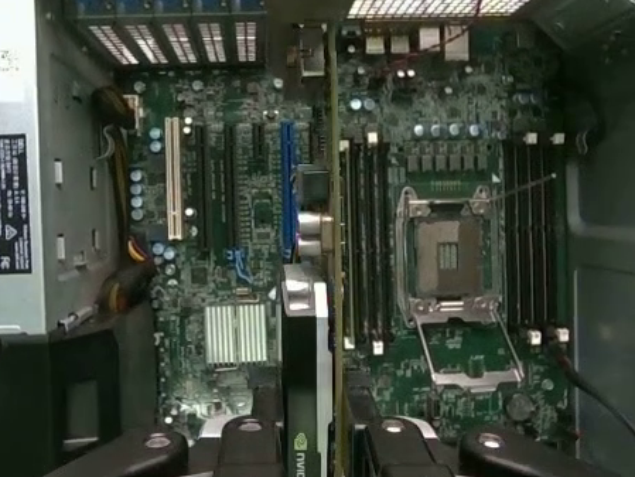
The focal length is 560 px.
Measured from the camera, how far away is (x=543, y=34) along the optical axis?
400mm

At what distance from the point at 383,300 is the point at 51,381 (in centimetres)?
23.5

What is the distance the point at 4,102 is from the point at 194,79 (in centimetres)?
16.7

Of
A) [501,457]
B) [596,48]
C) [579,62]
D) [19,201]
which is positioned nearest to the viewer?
[501,457]

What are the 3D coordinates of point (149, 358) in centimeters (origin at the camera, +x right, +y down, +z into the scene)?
(-11.0, 7.8, 35.9)

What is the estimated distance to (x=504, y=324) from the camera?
422 mm

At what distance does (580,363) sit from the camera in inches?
16.62

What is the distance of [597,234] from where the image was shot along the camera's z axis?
15.60 inches

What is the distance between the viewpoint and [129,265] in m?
0.337

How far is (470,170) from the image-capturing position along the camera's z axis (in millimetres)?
416

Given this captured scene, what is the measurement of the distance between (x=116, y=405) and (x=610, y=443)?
323mm

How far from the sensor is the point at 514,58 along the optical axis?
41.6 centimetres

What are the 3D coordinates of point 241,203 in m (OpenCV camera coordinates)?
(-0.055, -0.026, 0.399)

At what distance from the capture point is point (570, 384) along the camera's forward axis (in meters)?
0.431

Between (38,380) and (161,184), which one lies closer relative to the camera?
(38,380)

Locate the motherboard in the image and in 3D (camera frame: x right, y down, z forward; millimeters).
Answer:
(464,149), at (108, -66, 415)

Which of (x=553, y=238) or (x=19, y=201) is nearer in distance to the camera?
(x=19, y=201)

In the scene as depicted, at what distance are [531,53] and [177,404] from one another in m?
0.366
